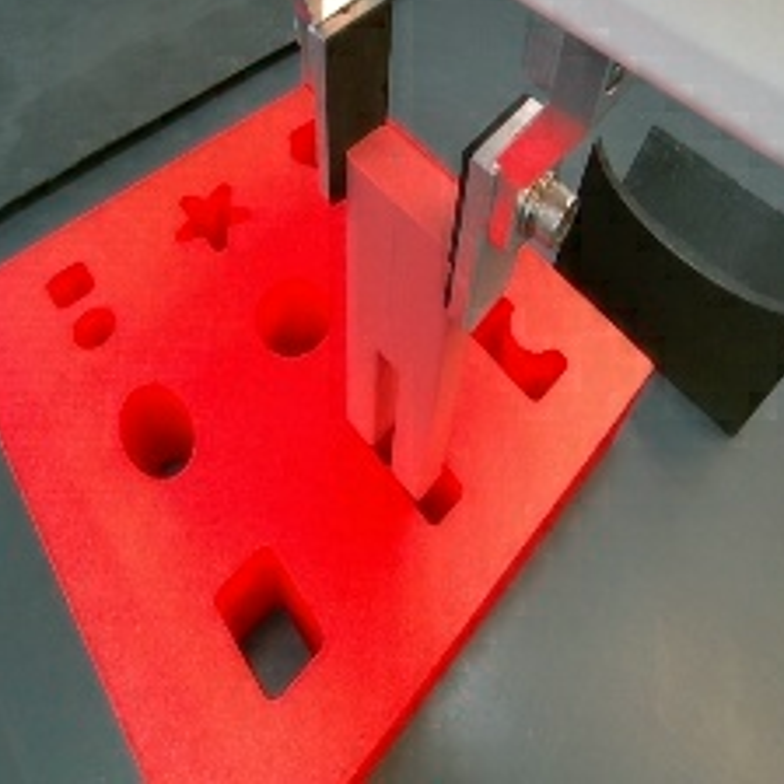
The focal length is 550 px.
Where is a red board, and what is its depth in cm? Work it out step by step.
Pixel: (159, 379)
Endpoints: (2, 271), (477, 617)
Size in the image = sqrt((477 - 2)^2 + (617 - 271)^2) = 588 px
Physical size: about 23.8 cm
Distance from the camera = focal length * physical size / size in the image = 550 * 23.8 / 588 = 22.3 cm
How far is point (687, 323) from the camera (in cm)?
28.1
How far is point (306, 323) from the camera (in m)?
0.273
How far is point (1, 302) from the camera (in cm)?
24.5
